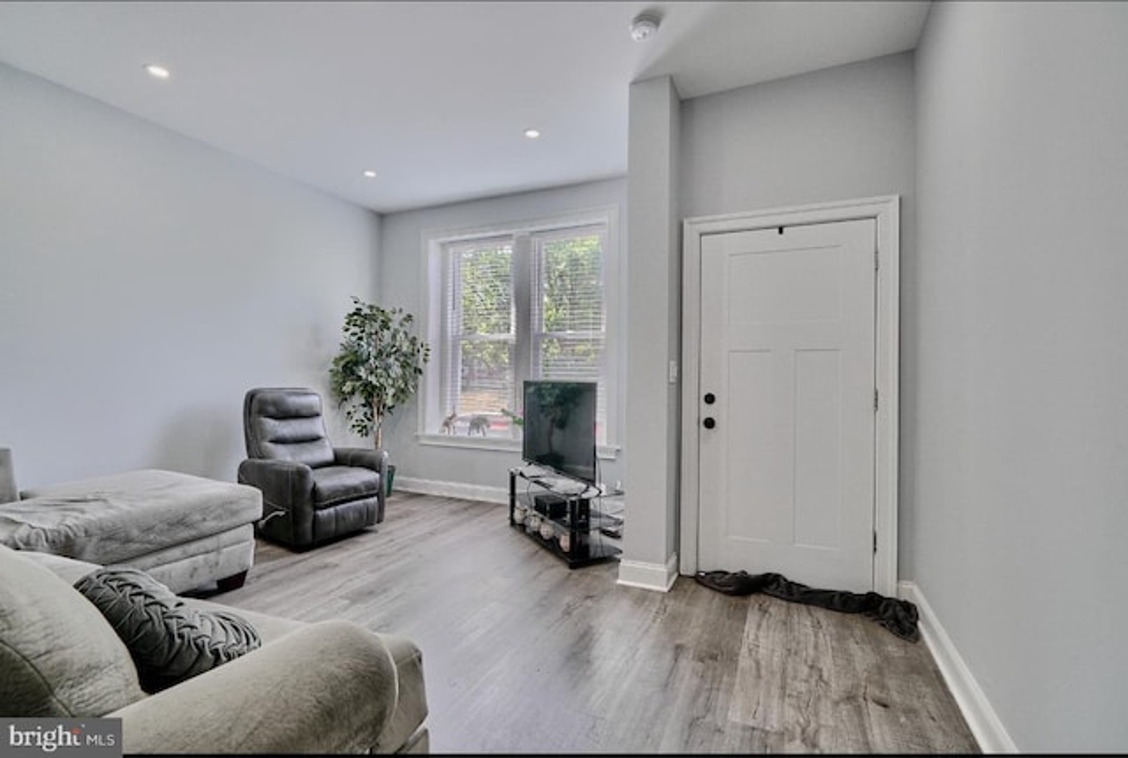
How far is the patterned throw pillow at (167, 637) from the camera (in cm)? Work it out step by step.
Edge pixels: (102, 567), (181, 683)
Actual size ~ 25.3 cm
Apparent size = sqrt((181 - 102)**2 + (683 - 567)**2) = 140 px
Focal length ~ 500 px
Distance from the camera = focal length * actual size / apparent size = 500 * 25.3 / 140 = 90.4 cm
